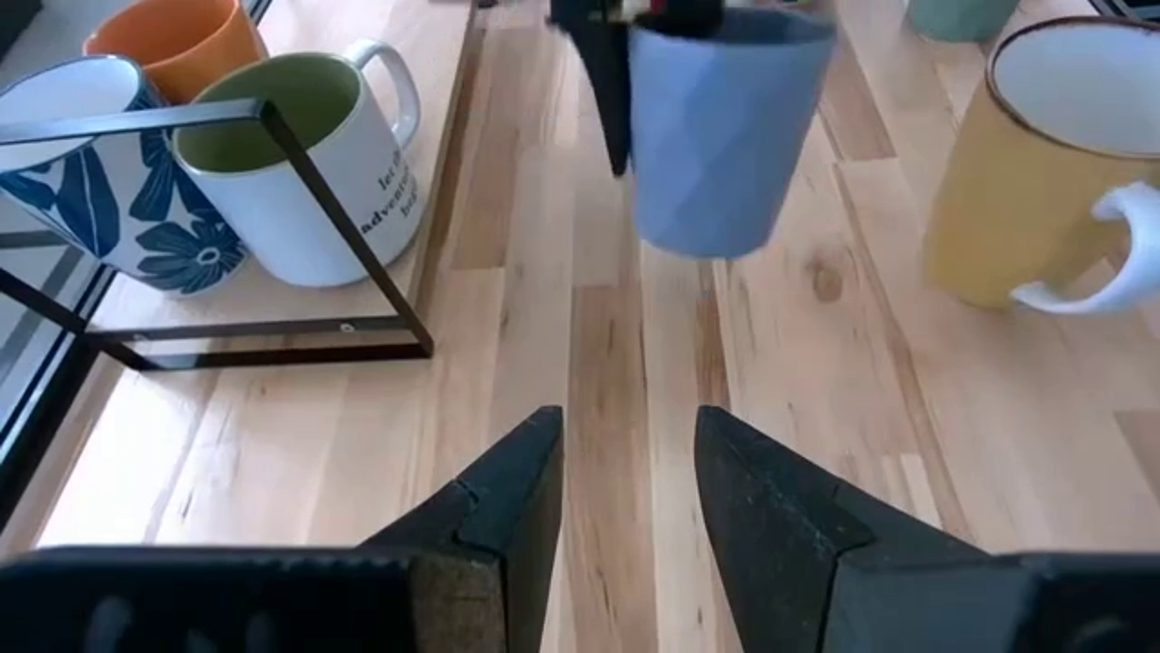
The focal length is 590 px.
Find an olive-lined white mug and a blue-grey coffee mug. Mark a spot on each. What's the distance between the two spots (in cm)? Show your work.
Olive-lined white mug: pixel (269, 222), depth ≈ 27.3 cm
Blue-grey coffee mug: pixel (727, 126), depth ≈ 23.8 cm
Offset in the image plane ≈ 20.8 cm
Depth offset = 27.3 − 23.8 = 3.5 cm
Distance = √(offset in the image plane² + depth offset²) = √(20.8² + 3.5²) = 21.1 cm
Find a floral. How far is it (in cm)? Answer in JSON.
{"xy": [109, 164], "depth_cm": 26.0}
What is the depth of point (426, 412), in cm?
33.3
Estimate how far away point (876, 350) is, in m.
0.318
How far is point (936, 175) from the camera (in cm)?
38.1
